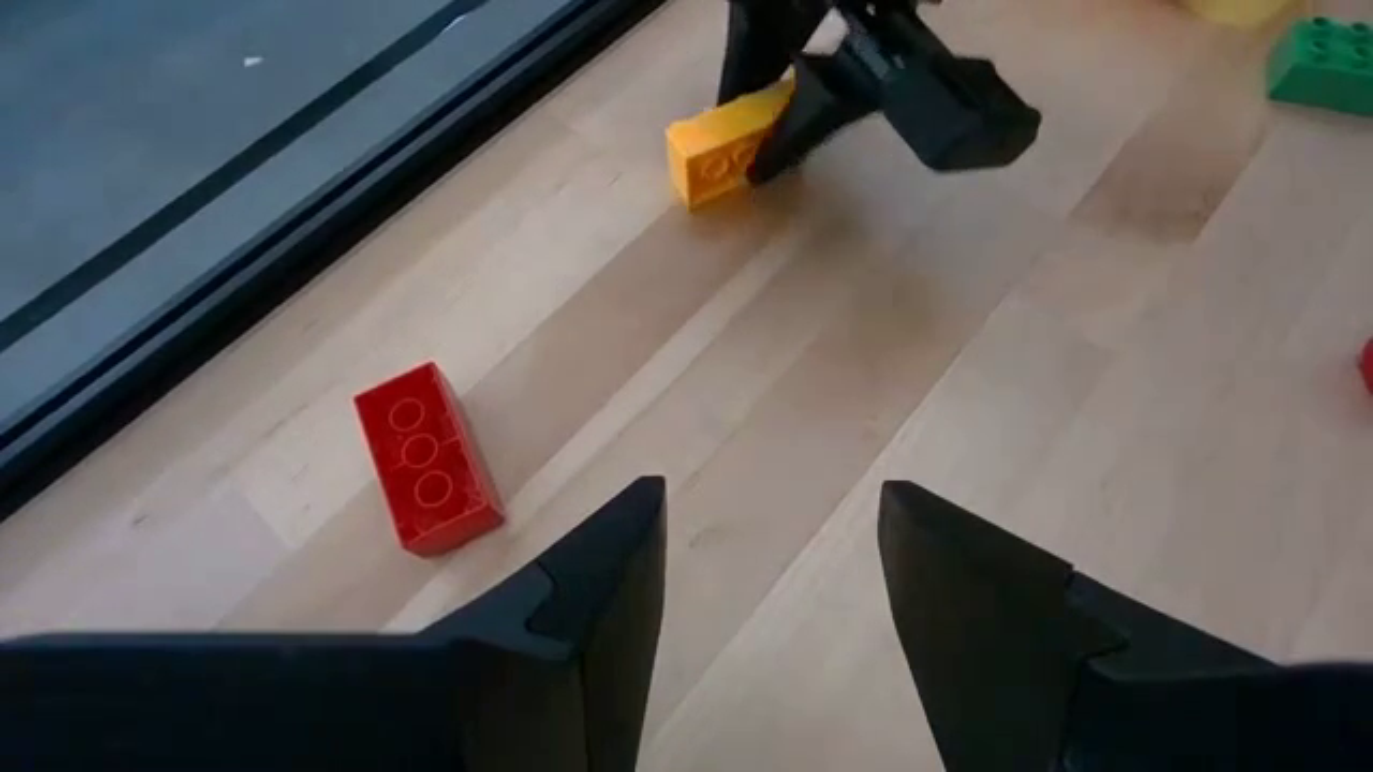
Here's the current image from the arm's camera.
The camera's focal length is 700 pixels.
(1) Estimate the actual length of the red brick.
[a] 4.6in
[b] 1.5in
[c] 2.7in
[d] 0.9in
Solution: [c] 2.7in
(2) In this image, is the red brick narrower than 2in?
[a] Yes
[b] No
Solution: [a] Yes
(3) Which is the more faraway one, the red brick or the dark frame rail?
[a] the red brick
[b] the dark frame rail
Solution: [b] the dark frame rail
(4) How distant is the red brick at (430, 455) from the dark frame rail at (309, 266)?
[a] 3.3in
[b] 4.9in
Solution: [b] 4.9in
